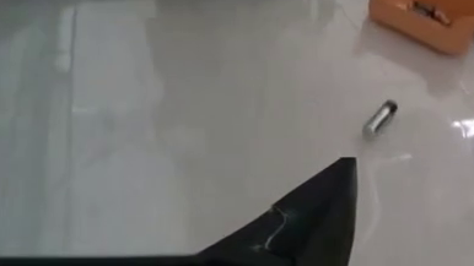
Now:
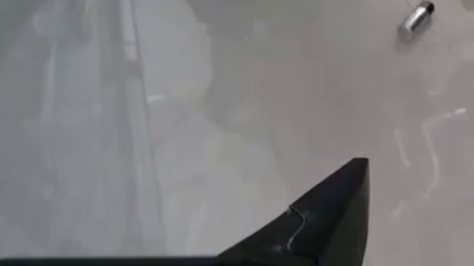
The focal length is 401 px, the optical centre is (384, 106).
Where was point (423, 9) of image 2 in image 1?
[387, 109]
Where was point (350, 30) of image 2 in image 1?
[319, 122]
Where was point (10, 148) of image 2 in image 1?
out of view
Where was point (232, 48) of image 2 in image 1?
[203, 131]
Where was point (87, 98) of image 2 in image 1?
[46, 178]
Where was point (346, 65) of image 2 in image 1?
[313, 161]
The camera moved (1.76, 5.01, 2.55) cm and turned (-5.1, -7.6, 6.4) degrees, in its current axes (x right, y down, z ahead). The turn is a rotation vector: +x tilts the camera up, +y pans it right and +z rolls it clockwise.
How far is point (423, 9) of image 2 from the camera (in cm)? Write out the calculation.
Same point in image 1: (387, 109)
Lens distortion: small
With the camera's turn undone = (387, 109) rotated by (5.1, 7.6, -6.4) degrees = (439, 70)
Parallax in y = 70 - 9 = 61 px
Pixels from centre = 70 - 106 = -36 px
Depth = (focal length · move down - pixels from centre · move ahead) / parallax = (401 · 5.01 - (-36) · 2.55) / 61 = (2009.01 - (-91.8)) / 61 = 2100.81 / 61 = 34.4 cm
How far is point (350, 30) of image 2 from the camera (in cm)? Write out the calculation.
Same point in image 1: (319, 122)
Lens distortion: small
With the camera's turn undone = (319, 122) rotated by (5.1, 7.6, -6.4) degrees = (373, 90)
Parallax in y = 90 - 30 = 60 px
Pixels from centre = 90 - 106 = -16 px
Depth = (focal length · move down - pixels from centre · move ahead) / parallax = (401 · 5.01 - (-16) · 2.55) / 60 = (2009.01 - (-40.8)) / 60 = 2049.81 / 60 = 34.2 cm
